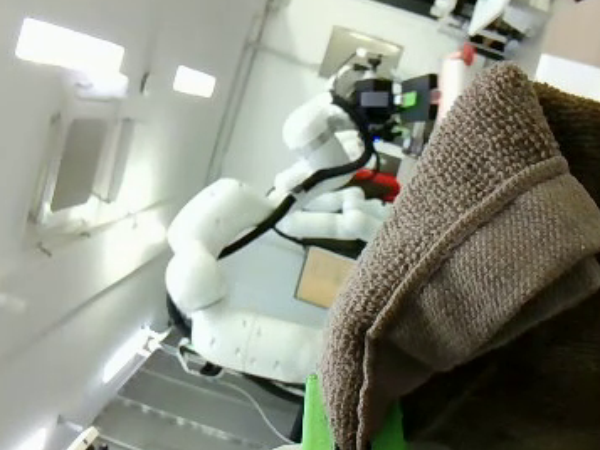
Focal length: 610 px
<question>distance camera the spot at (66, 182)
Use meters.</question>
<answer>The camera is 3.1 meters from the spot at (66, 182).</answer>
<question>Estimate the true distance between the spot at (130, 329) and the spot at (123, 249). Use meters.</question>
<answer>Roughly 0.8 meters.</answer>
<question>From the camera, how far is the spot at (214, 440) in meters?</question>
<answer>That's 4.6 meters.</answer>
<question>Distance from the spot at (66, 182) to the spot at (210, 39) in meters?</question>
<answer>It's about 1.9 meters.</answer>
